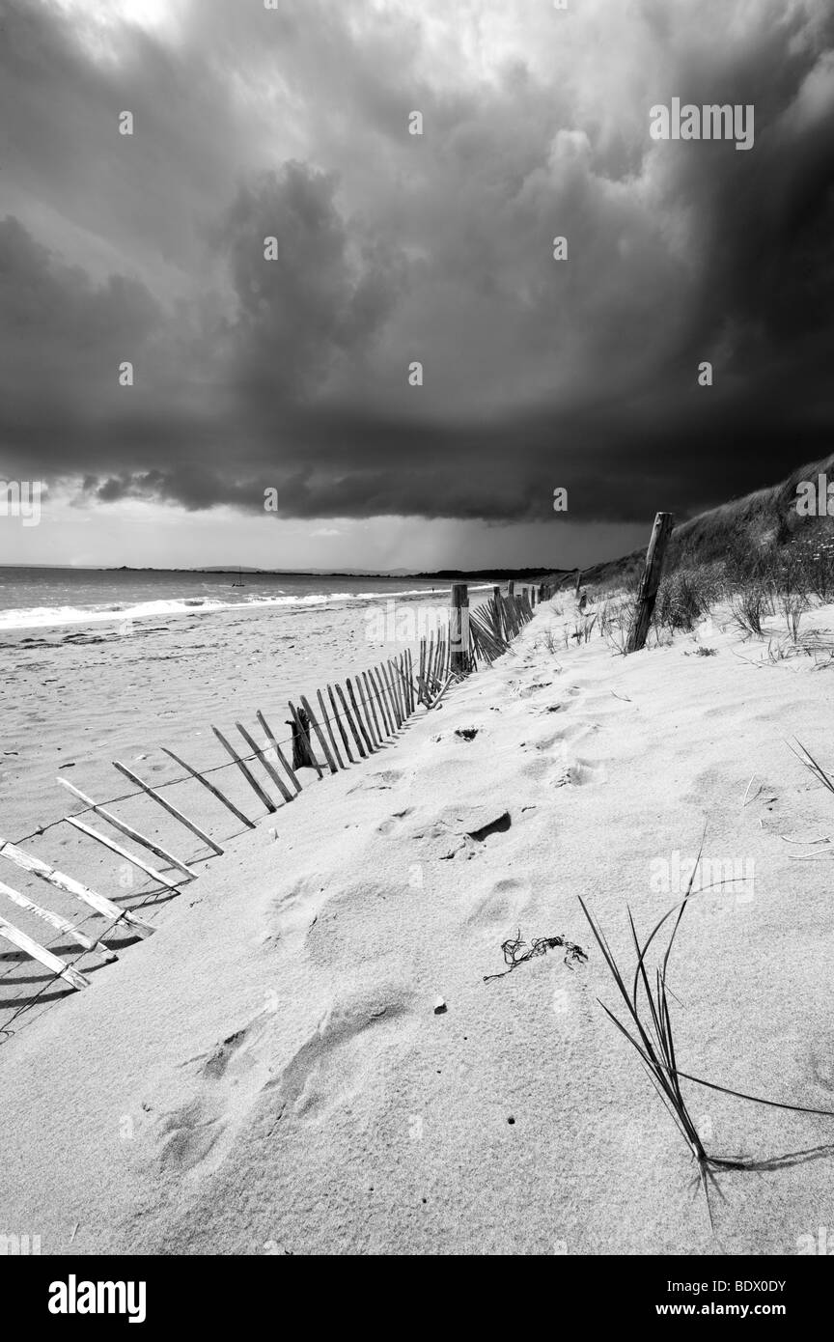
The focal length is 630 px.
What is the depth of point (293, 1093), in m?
0.864
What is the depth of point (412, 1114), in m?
0.818
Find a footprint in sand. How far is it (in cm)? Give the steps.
Position in the image: (214, 1102)
Edges: (173, 1172), (264, 1016)
Apparent span = sqrt((264 - 173)^2 + (1172 - 1016)^2) = 181 px
Real span ≈ 25.0 cm
Depth = focal length * real span / apparent span = 630 * 25.0 / 181 = 87.0 cm
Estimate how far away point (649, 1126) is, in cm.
77.5
